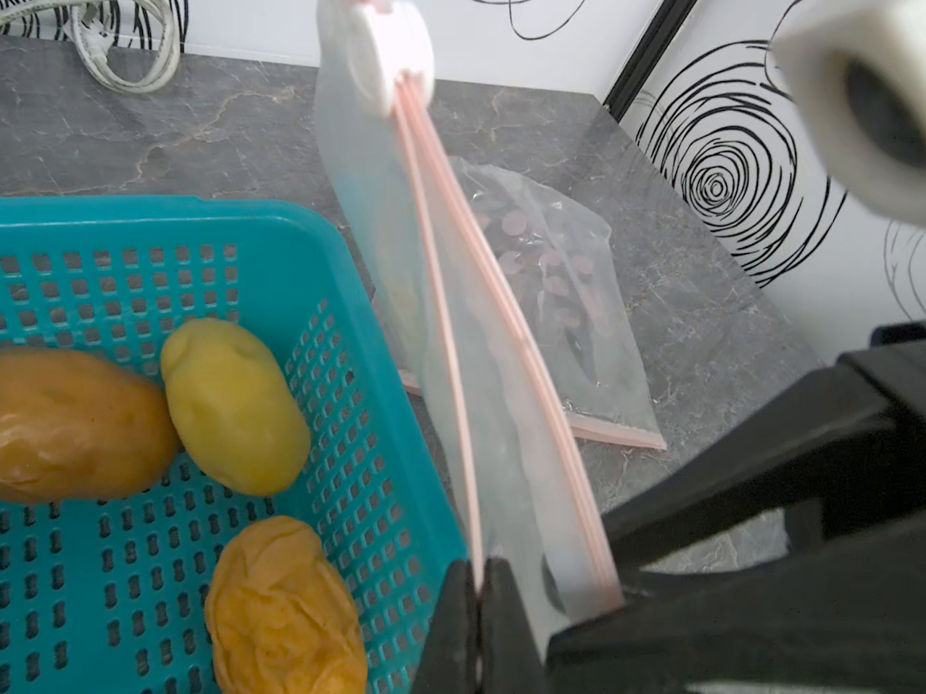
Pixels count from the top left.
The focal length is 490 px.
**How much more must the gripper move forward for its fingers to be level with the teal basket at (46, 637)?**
6.4 centimeters

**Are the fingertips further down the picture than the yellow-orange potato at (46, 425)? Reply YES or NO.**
YES

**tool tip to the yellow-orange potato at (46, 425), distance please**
20.4 centimeters

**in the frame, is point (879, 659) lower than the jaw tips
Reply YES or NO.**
YES

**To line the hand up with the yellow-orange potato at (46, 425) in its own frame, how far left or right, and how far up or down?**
left 17.5 centimeters; down 4.0 centimeters

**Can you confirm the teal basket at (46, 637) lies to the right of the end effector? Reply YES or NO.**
NO

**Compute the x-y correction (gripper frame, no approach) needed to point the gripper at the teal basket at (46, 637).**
left 18.2 centimeters; down 12.0 centimeters

